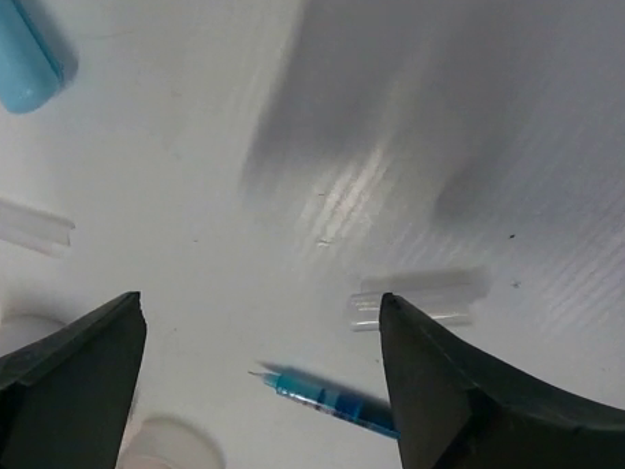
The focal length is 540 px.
The z-distance from the camera to the surface at column 610, row 363 is 172 millimetres.
Between the surface at column 49, row 253 and the surface at column 601, row 296, the greater distance from the camera belongs to the surface at column 49, row 253.
From the look of it, the surface at column 97, row 250 is 225 millimetres from the camera.
The distance between the camera and the surface at column 328, row 49 comes out to 153 millimetres.
